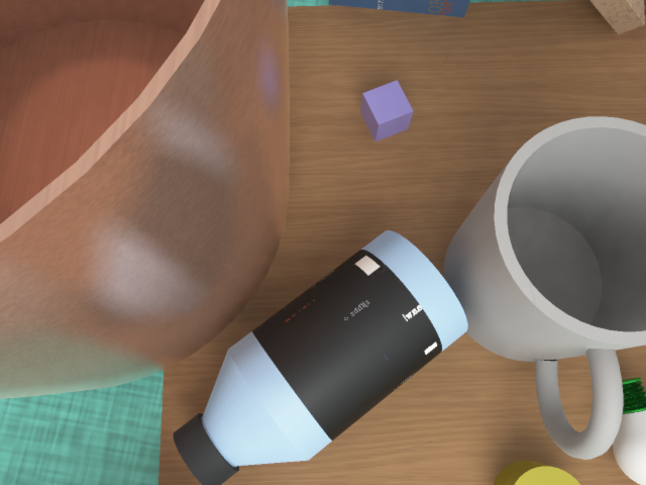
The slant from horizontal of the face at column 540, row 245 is 0 degrees.
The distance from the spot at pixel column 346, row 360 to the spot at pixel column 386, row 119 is 0.13 metres.
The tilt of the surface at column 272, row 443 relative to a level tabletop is 47 degrees.
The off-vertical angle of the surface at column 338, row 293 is 56 degrees.
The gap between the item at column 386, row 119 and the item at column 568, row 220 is 0.06 metres.
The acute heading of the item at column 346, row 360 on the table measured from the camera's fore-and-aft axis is 52 degrees.
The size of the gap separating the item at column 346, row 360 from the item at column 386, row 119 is 0.06 metres.
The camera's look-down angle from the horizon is 74 degrees.
